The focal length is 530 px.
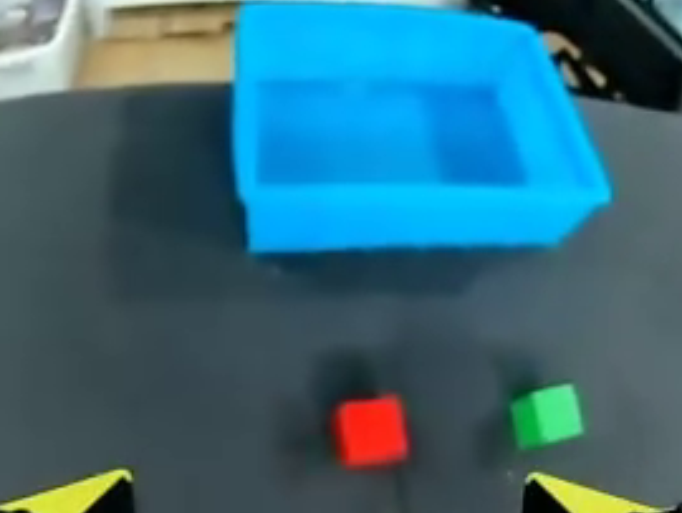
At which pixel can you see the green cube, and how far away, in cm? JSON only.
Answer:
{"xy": [546, 415], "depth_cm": 27.8}

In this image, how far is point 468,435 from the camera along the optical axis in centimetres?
29.5

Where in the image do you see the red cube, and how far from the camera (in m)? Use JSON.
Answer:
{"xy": [375, 433], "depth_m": 0.259}

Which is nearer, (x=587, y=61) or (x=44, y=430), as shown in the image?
(x=44, y=430)

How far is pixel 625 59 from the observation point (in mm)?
1000

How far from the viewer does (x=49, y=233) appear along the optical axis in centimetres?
30.8

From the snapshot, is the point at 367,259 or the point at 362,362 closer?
the point at 362,362

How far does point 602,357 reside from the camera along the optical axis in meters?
0.33

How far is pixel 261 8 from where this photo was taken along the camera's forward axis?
33.8cm

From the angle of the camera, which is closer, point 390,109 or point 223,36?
point 390,109

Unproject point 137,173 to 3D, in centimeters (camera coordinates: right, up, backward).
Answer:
(-13.8, 5.8, -34.2)

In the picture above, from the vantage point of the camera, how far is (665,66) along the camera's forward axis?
37.13 inches

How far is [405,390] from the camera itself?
0.991ft

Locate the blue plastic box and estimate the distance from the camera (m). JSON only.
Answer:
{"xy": [420, 208], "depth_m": 0.300}

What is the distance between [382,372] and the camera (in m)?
0.30

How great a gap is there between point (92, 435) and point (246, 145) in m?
0.18

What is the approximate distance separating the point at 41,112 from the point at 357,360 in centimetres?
29.9

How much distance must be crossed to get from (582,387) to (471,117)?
0.22 m

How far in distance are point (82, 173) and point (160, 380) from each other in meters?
0.16

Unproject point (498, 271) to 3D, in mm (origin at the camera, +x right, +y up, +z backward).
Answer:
(107, -10, -351)
